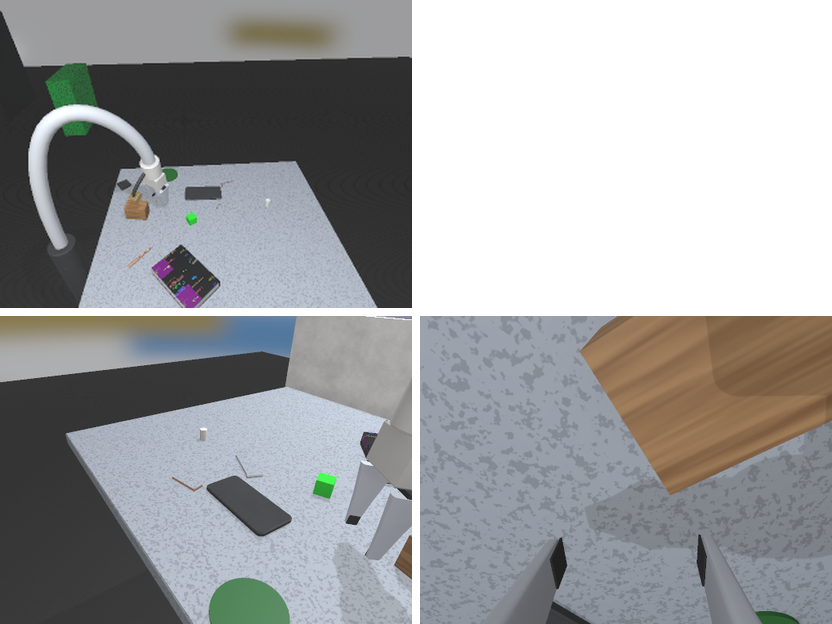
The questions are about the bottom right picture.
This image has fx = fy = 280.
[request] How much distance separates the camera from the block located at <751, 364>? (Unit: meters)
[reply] ~0.065 m
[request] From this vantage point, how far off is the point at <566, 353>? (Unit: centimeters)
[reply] ~11.8 cm
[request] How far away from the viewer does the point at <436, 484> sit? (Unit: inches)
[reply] ~6.0 in
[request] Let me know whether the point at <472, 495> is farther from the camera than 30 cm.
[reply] No
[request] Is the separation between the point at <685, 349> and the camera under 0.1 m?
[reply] Yes
